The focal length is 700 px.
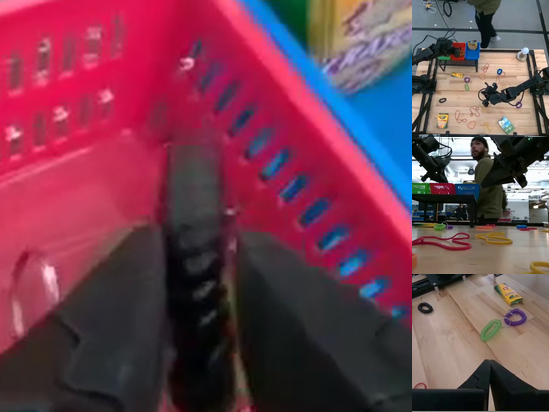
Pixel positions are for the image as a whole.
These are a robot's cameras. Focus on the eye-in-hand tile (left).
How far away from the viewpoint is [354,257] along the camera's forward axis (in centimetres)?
16.3

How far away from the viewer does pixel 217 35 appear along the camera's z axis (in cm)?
16.7

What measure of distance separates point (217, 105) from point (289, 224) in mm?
34

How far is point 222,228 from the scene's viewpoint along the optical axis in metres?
0.105

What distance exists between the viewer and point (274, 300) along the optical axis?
0.275 feet

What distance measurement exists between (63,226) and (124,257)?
0.311 ft

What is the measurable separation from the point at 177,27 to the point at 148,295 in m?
0.108

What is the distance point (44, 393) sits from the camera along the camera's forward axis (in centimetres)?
6.1

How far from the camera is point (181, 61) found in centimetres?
18.0

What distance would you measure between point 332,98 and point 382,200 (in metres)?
0.025

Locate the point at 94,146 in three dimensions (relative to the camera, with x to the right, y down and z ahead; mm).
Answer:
(-32, -17, 197)

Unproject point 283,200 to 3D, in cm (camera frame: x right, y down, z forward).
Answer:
(1.8, -0.2, 17.1)

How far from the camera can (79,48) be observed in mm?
166

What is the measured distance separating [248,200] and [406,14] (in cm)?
7.0

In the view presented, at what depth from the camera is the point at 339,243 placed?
161 millimetres

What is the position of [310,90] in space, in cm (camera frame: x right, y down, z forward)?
(2.3, -2.6, 15.9)

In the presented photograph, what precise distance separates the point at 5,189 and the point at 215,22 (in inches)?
2.77

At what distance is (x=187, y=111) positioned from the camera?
0.186m
